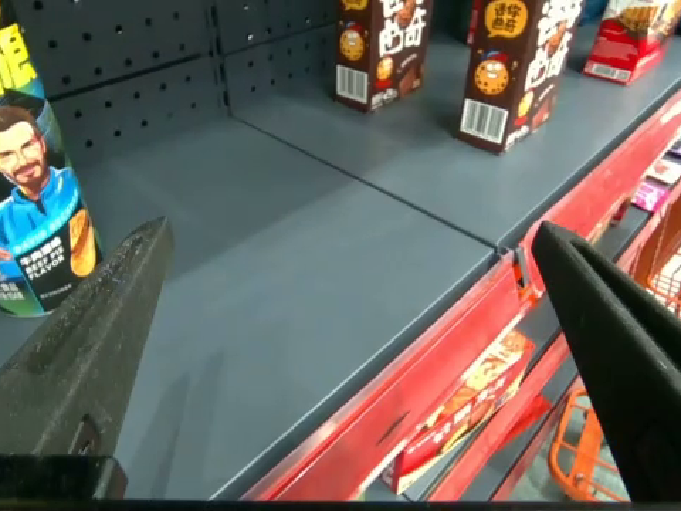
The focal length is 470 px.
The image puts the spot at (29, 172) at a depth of 20.8cm.
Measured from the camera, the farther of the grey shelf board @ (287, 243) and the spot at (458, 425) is the spot at (458, 425).
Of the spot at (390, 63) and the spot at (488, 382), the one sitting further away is the spot at (488, 382).
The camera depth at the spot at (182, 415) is 18.8cm.
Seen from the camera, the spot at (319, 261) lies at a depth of 26.7cm.
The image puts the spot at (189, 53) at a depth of 39.4cm.
